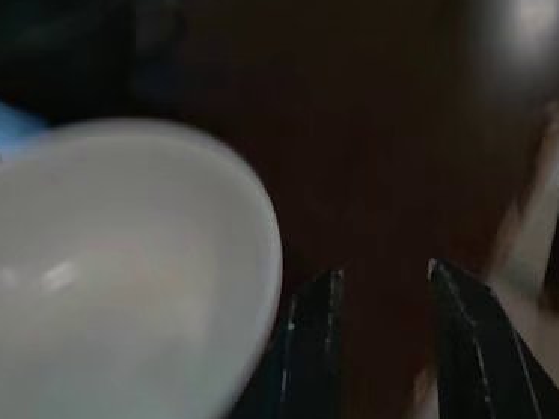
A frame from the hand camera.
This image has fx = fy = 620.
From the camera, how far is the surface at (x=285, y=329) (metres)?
Close to 0.086 metres.
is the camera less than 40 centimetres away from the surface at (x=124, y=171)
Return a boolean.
true
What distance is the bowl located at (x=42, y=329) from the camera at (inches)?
Maybe 9.7 inches.
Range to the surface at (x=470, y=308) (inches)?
Estimated at 3.4 inches.
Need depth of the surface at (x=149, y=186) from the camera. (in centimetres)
25.9 centimetres from the camera.
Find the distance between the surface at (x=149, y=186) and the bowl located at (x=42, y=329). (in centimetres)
Approximately 6.9 centimetres.
